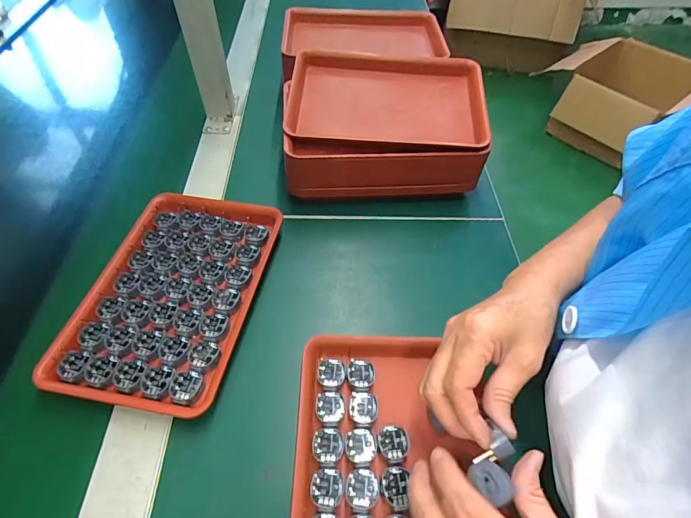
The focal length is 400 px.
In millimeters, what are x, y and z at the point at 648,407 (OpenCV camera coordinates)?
(166, 82, 219)

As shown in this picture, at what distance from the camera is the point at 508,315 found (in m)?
0.287

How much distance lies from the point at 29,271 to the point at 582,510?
99.3 centimetres

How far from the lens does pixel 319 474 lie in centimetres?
30.6

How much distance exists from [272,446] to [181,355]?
113mm

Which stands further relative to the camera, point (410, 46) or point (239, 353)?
point (410, 46)

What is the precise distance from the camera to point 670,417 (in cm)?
20.9

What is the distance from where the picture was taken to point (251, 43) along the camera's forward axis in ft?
2.655

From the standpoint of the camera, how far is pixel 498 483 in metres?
0.262

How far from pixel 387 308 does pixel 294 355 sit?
10.6 centimetres

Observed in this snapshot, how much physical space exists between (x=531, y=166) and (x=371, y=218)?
136.4cm

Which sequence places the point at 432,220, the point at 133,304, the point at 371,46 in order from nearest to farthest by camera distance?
the point at 133,304, the point at 432,220, the point at 371,46

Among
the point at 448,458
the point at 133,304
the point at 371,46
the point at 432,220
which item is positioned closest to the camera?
the point at 448,458

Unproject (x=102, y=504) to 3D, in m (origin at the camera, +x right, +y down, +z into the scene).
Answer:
(-0.181, 0.183, 0.296)

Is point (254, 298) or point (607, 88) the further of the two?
point (607, 88)

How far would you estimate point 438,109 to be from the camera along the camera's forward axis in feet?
1.627

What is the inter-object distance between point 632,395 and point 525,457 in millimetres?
84

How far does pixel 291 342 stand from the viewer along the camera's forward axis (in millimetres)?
384

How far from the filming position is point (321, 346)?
14.47 inches

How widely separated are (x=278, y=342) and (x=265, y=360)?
21 mm

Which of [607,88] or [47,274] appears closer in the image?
[47,274]

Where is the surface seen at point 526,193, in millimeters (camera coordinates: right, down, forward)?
(698, -252, 1543)

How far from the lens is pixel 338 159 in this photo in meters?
0.440
